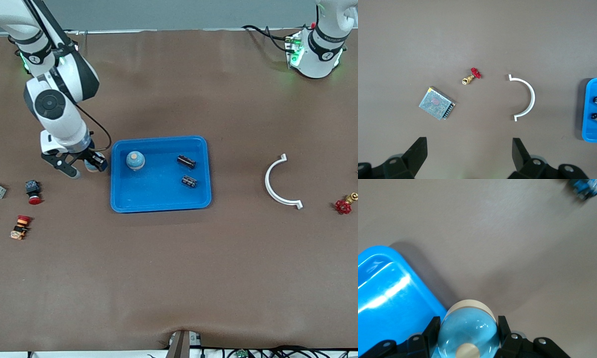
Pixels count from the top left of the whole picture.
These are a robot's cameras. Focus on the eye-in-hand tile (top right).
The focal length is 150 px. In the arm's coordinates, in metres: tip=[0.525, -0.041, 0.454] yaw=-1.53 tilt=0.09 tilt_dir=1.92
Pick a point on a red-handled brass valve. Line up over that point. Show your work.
Red-handled brass valve: at (472, 75)
Where the gripper would land: (485, 93)
Offset right in the image ~ -0.051 m
Offset up in the image ~ 0.075 m
Image right, in the arm's axes = (cos(yaw), sin(yaw)) = (cos(-1.53), sin(-1.53)) = (0.041, -0.999)
Image up, in the arm's axes = (-sin(yaw), cos(yaw)) = (0.999, 0.041)
Move = offset right * image right + offset up * image up = -0.051 * (0.041, -0.999) + 0.075 * (0.999, 0.041) = (0.073, 0.054) m
Goal = tip + move = (0.525, -0.041) + (0.073, 0.054) = (0.598, 0.013) m
Distance to move = sqrt(0.073**2 + 0.054**2) = 0.091 m
Lined up before the move (within 0.02 m)? 0.091 >= 0.02, so no
